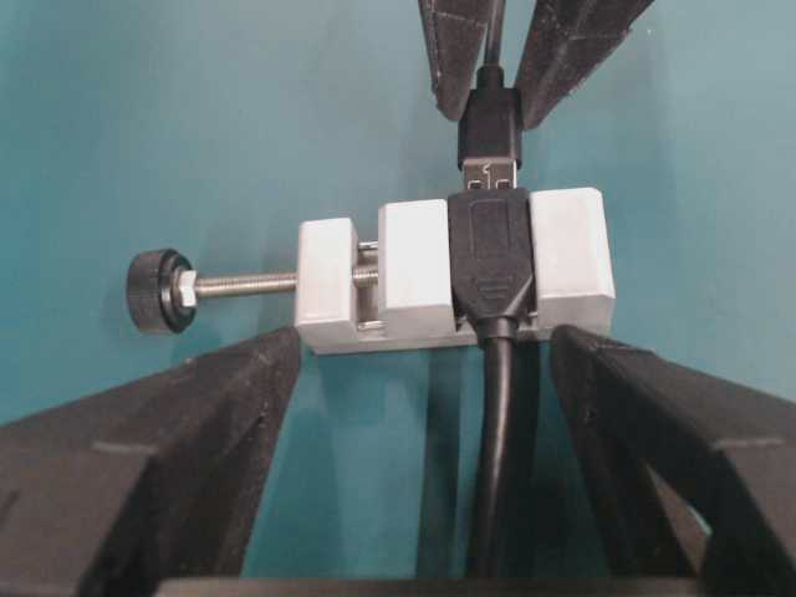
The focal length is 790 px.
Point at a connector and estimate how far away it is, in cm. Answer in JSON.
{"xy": [488, 220], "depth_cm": 16.2}
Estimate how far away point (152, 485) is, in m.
0.095
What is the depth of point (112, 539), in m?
0.090
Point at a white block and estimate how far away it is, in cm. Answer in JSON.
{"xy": [576, 292], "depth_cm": 15.1}
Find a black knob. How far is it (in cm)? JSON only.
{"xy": [156, 307], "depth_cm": 16.5}
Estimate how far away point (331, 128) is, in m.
0.202
